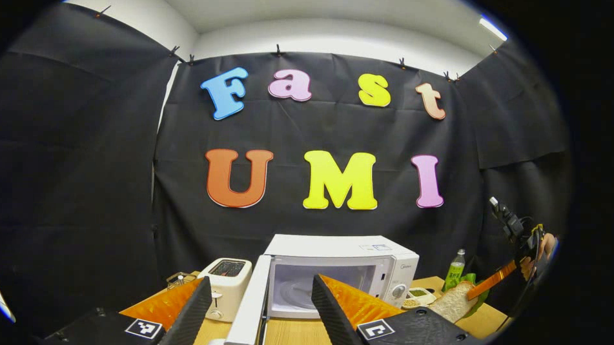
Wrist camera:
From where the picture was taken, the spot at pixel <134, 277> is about 540 millimetres away.
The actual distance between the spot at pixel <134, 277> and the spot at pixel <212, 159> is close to 726 millimetres.
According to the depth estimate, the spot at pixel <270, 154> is 892 millimetres from the camera.
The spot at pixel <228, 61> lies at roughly 950 millimetres from the camera.
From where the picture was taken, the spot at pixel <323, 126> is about 946 millimetres away.
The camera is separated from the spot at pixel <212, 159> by 847 millimetres.
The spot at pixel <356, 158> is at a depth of 917 millimetres.
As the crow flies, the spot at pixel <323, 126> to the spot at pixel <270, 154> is 288 millimetres.
